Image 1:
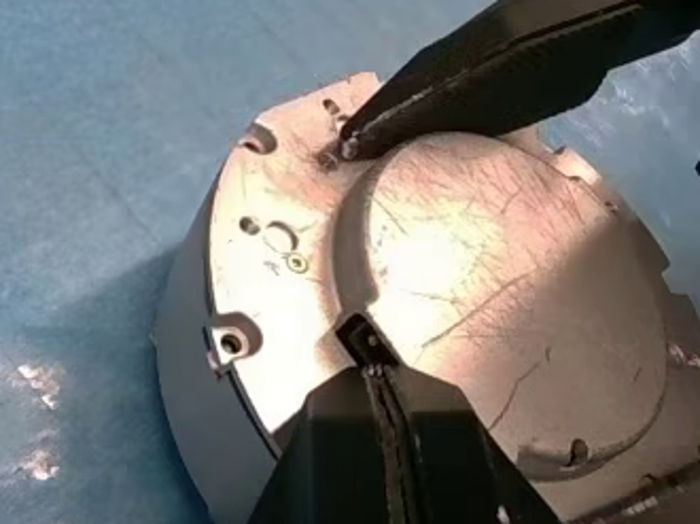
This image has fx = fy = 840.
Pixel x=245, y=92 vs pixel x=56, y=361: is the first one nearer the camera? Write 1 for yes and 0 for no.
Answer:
0
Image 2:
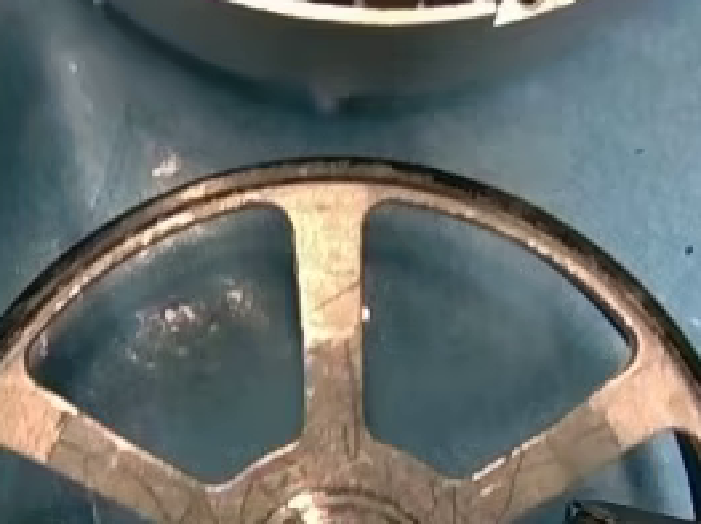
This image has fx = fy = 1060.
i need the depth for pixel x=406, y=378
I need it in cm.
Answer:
12.2 cm
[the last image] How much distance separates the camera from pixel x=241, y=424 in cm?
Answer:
12.0 cm
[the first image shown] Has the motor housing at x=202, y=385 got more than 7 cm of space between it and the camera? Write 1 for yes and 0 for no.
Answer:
1
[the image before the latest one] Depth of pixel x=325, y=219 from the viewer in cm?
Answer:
11.6 cm
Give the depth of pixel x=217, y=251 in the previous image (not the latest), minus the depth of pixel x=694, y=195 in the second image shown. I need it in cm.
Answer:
-2.4 cm
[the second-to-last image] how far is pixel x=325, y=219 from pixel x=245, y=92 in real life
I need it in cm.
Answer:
7.8 cm
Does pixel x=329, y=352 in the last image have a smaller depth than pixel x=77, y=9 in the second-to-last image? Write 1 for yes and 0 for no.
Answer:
1
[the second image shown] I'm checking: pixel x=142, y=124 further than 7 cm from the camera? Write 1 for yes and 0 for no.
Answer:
1
